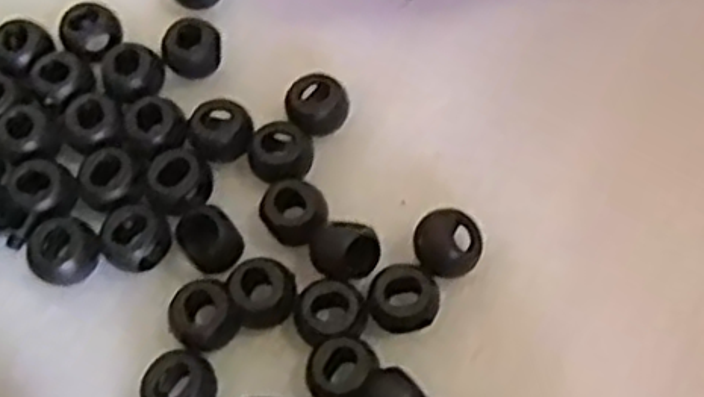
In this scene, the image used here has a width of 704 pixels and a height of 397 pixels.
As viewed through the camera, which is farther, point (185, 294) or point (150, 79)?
point (150, 79)

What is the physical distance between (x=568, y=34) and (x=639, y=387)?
0.12 meters

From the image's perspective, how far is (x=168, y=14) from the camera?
297 millimetres

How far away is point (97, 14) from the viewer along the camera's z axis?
0.954ft

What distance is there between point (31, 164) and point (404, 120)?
0.361ft

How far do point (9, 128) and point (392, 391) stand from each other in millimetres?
138

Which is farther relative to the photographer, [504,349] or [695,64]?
[695,64]

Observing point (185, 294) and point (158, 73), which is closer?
point (185, 294)

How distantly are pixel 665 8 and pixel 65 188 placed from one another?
200 mm

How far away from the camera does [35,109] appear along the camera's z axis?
0.901 ft

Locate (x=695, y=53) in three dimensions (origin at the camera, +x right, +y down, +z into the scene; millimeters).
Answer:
(112, -47, 287)

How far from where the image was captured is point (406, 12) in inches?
11.54

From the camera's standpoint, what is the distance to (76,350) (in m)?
0.26

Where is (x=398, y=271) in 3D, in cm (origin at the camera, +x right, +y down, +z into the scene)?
(1.3, 2.0, 24.0)

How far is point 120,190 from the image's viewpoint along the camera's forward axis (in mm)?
260

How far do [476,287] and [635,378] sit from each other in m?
0.05

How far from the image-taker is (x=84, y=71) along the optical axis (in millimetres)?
280

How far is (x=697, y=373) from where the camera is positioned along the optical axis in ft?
0.74

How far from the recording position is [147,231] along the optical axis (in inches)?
10.03

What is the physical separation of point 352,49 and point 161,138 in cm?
6.7

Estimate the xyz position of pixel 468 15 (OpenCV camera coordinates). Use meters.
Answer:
(0.038, -0.060, 0.291)
